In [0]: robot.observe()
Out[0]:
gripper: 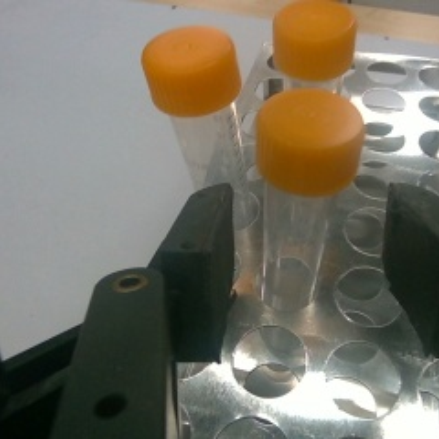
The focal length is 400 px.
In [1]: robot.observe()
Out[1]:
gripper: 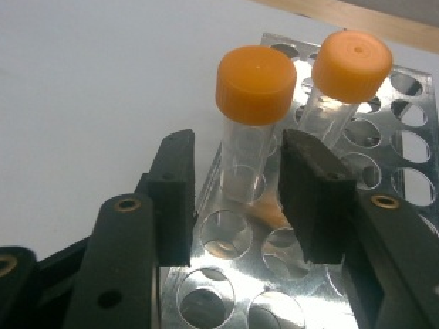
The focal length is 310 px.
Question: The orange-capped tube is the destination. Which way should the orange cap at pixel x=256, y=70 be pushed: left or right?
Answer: Right.

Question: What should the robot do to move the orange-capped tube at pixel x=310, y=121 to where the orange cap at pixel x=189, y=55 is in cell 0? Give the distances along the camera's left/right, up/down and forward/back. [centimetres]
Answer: Left: 2.4 cm, then up: 1.9 cm, then forward: 1.8 cm.

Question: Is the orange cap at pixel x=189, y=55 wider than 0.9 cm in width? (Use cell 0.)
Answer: Yes.

